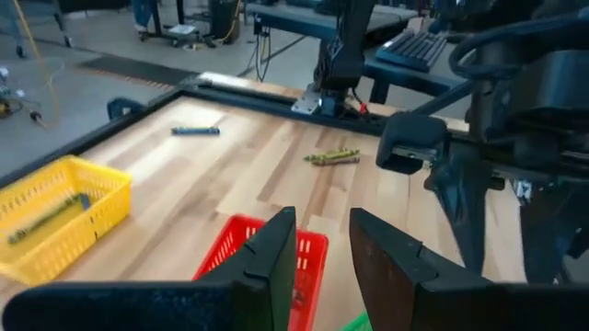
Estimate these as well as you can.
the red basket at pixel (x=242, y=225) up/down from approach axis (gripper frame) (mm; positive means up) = -118
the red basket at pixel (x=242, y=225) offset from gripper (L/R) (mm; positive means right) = -72
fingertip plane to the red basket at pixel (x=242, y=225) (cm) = 19.4
